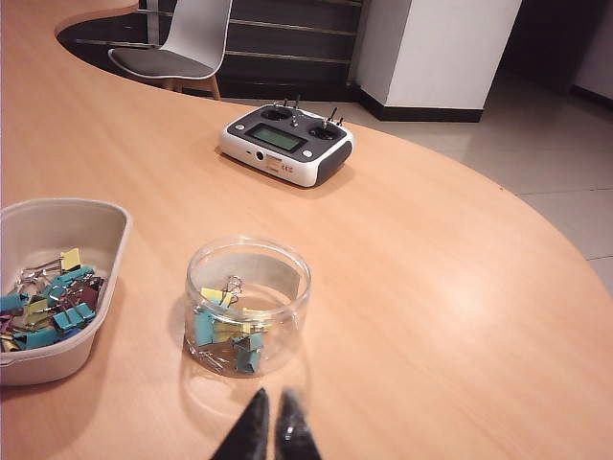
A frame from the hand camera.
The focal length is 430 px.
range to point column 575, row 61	483.3 cm.
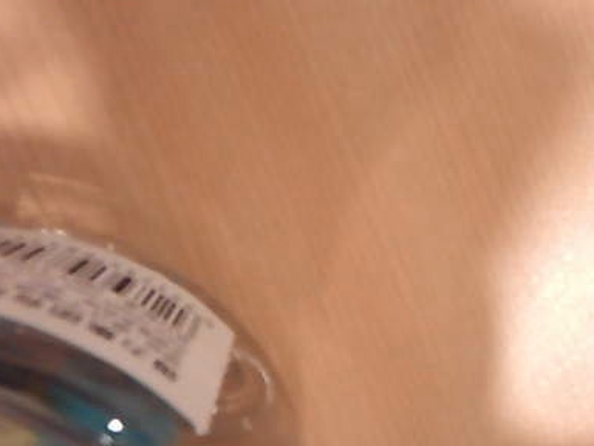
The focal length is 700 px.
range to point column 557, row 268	11.6 cm.
